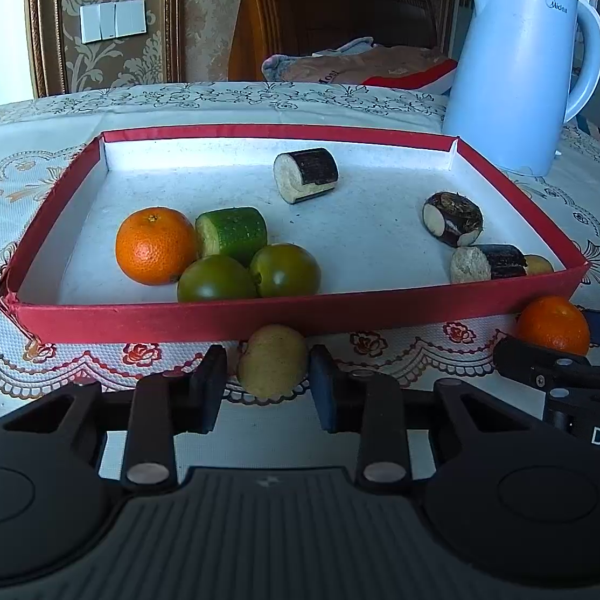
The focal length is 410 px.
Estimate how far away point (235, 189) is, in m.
0.294
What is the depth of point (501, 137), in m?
0.375
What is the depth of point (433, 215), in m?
0.250
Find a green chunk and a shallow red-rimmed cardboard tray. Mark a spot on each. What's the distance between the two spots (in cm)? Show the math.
Green chunk: pixel (234, 234), depth ≈ 20.5 cm
Shallow red-rimmed cardboard tray: pixel (162, 321), depth ≈ 16.6 cm
Difference in the image plane ≈ 4.8 cm
Depth difference = 20.5 − 16.6 = 3.9 cm
Distance = √(difference in the image plane² + depth difference²) = √(4.8² + 3.9²) = 6.2 cm
